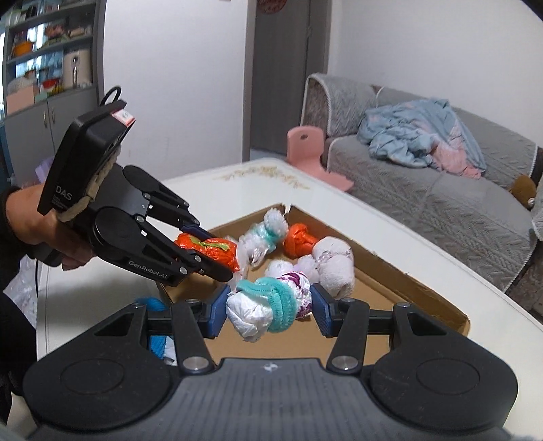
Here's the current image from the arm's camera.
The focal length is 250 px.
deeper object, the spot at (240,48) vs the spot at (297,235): The spot at (240,48)
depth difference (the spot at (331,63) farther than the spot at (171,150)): 329 mm
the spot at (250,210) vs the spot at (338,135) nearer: The spot at (250,210)
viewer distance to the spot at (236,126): 1266 mm
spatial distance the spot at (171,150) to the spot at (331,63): 1231 mm
